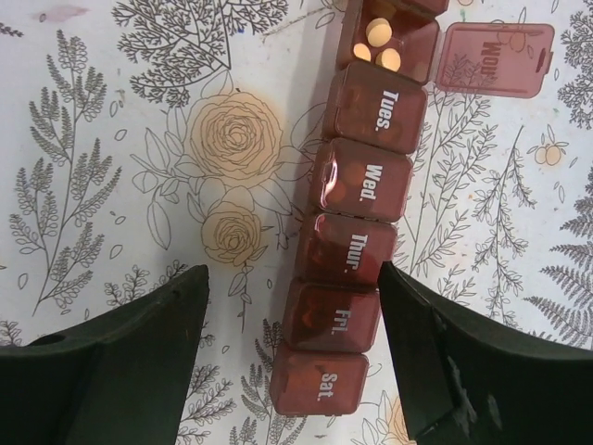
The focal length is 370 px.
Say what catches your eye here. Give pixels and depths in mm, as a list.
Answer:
- containers (357, 248): 146 mm

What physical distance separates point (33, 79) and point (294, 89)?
0.331 ft

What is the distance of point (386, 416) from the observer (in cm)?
18.8

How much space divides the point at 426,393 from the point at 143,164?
0.428 ft

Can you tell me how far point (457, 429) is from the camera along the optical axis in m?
0.077

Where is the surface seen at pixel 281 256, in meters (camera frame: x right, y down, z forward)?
(-0.007, 0.013, 0.165)

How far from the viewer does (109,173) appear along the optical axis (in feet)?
0.479

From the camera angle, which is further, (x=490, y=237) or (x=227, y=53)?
(x=490, y=237)

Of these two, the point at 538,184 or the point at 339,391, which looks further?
the point at 538,184

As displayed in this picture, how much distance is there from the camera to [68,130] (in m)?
0.141

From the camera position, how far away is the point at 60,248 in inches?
5.74

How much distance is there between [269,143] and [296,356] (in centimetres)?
8.9

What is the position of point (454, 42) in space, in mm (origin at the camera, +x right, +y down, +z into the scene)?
(63, -74, 145)

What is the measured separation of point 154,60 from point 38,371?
128 mm

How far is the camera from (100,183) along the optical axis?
0.478ft

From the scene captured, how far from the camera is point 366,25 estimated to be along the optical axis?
14.3cm

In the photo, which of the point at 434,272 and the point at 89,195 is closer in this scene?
the point at 89,195

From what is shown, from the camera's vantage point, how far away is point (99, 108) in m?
0.142
